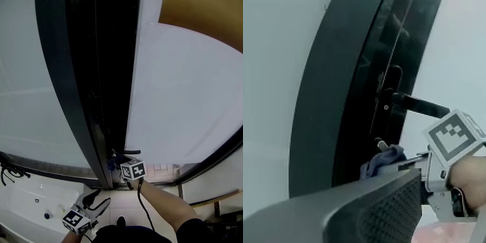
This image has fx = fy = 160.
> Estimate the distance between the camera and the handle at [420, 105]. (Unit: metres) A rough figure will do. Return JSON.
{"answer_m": 0.27}
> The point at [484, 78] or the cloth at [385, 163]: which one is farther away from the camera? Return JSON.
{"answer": "point at [484, 78]"}
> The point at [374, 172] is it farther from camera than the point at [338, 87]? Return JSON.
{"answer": true}
